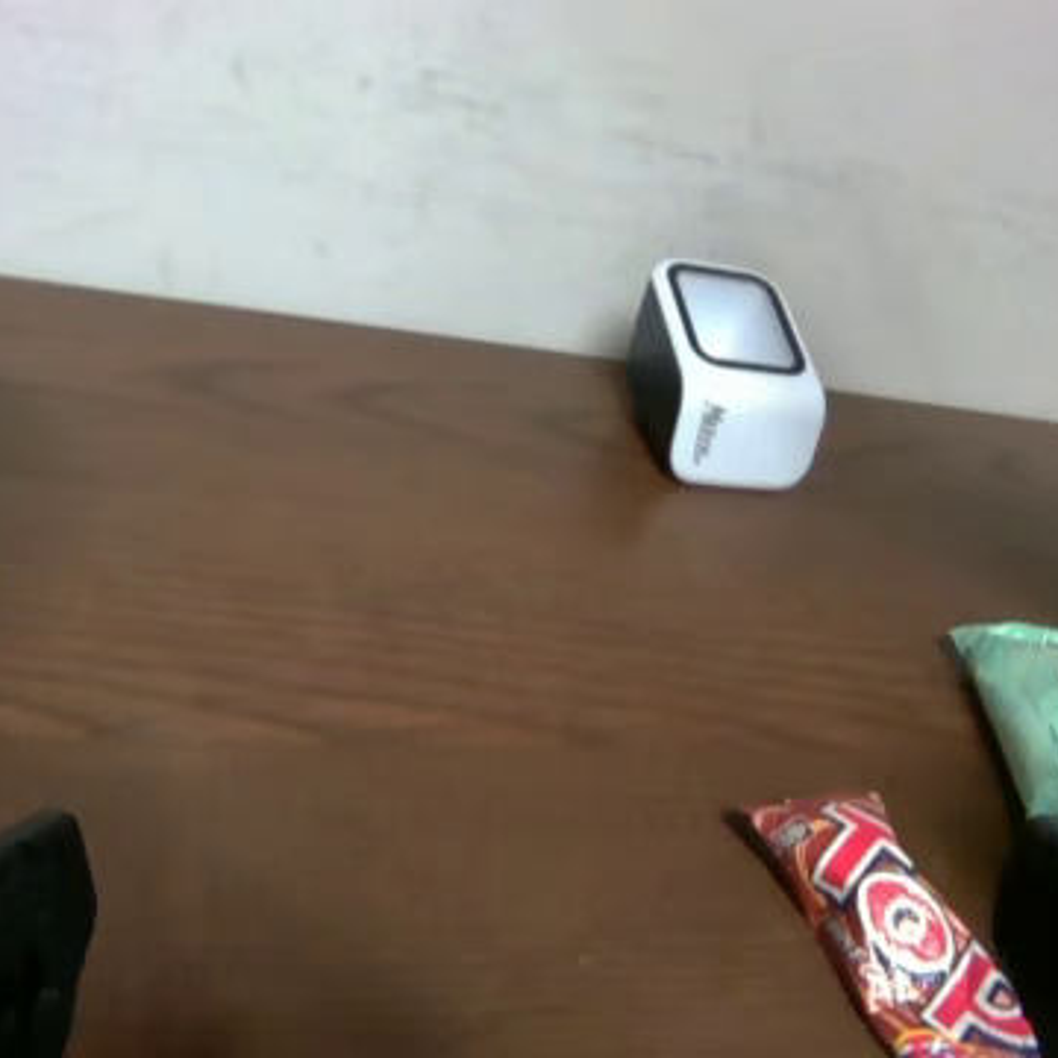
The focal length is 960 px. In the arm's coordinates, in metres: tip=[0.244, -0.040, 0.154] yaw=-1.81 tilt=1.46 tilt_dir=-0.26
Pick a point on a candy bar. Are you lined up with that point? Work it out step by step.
Candy bar: at (903, 927)
Going straight down, the gripper lands: below the image
Offset right in the image ≈ 0.142 m
Offset up in the image ≈ 0.109 m
Image right, in the arm's axes = (cos(yaw), sin(yaw)) = (cos(-1.81), sin(-1.81)) = (-0.237, -0.972)
Image up, in the arm's axes = (-sin(yaw), cos(yaw)) = (0.972, -0.237)
Move = offset right × image right + offset up × image up = 0.142 × (-0.237, -0.972) + 0.109 × (0.972, -0.237) = (0.072, -0.164) m
New position = tip + move = (0.244, -0.040) + (0.072, -0.164) = (0.316, -0.204) m
Length of the move = √(0.072² + (-0.164)²) = 0.179 m
Lined up (within 0.02 m)? 0.179 ≥ 0.02, so no
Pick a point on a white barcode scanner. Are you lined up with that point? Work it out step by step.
White barcode scanner: at (727, 374)
Going straight down, the gripper lands: below the image
Offset right in the image ≈ 0.121 m
Offset up in the image ≈ 0.403 m
Image right, in the arm's axes = (cos(yaw), sin(yaw)) = (cos(-1.81), sin(-1.81)) = (-0.237, -0.972)
Image up, in the arm's axes = (-sin(yaw), cos(yaw)) = (0.972, -0.237)
Move = offset right × image right + offset up × image up = 0.121 × (-0.237, -0.972) + 0.403 × (0.972, -0.237) = (0.363, -0.213) m
New position = tip + move = (0.244, -0.040) + (0.363, -0.213) = (0.607, -0.253) m
Length of the move = √(0.363² + (-0.213)²) = 0.421 m
Lined up (within 0.02 m)? 0.421 ≥ 0.02, so no
